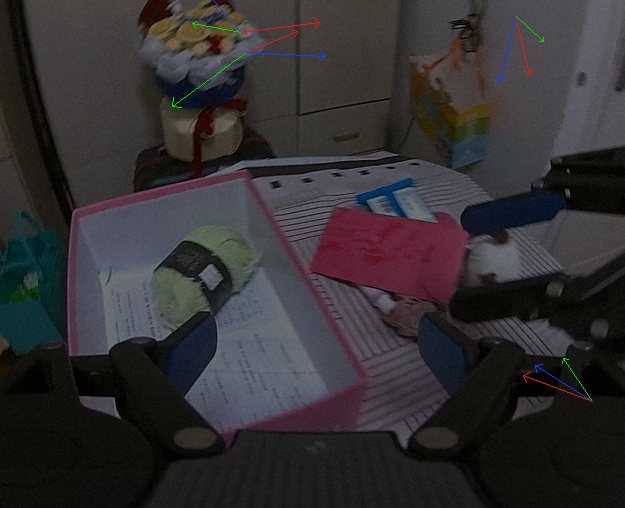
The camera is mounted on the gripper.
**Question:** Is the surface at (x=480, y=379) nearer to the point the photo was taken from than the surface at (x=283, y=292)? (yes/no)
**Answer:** yes

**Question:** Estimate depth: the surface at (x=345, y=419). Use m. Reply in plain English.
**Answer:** Roughly 0.304 m from the viewpoint.

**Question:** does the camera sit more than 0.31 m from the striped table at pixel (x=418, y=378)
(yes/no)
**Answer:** yes

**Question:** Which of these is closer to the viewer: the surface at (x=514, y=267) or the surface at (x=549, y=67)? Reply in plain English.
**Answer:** The nearer one is the surface at (x=514, y=267).

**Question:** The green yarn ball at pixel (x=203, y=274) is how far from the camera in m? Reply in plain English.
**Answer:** Approximately 0.396 m.

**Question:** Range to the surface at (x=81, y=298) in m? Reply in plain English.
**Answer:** Roughly 0.351 m from the viewpoint.

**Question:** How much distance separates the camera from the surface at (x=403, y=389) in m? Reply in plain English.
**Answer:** The surface at (x=403, y=389) sits about 0.385 m away.

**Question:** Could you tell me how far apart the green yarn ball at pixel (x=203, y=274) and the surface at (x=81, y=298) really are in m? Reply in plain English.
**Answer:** That's roughly 0.126 m.

